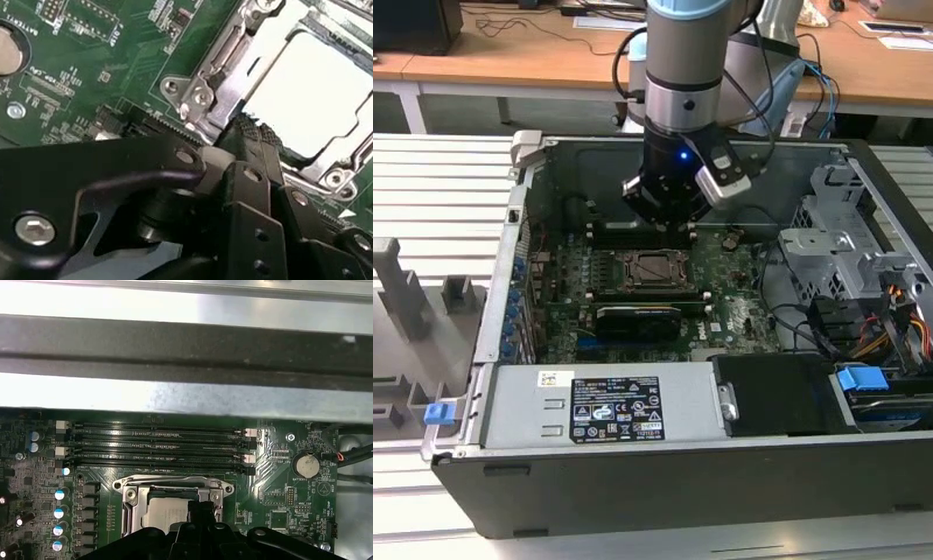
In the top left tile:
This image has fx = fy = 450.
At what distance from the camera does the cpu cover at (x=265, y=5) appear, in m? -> 0.162 m or so.
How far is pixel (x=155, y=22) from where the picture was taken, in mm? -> Roughly 177 mm.
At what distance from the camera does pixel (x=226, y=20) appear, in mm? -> Its depth is about 172 mm.
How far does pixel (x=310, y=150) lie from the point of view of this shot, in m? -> The camera is 0.186 m from pixel (x=310, y=150).
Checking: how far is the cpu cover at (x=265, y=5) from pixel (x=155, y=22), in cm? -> Around 4.3 cm.
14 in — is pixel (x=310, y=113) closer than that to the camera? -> Yes.
